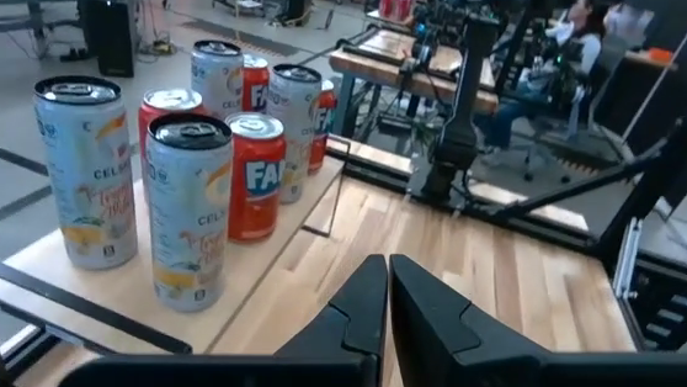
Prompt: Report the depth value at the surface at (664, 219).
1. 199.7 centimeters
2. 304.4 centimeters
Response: 2.

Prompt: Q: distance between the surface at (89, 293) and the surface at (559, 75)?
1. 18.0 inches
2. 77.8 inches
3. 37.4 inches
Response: 2.

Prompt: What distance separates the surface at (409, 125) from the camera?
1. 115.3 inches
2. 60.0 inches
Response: 1.

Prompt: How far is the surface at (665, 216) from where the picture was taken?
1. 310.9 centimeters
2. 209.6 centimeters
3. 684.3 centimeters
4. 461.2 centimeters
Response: 1.

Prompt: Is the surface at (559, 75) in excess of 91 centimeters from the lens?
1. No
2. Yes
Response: 2.

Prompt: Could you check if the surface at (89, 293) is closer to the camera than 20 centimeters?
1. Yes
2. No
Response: 2.

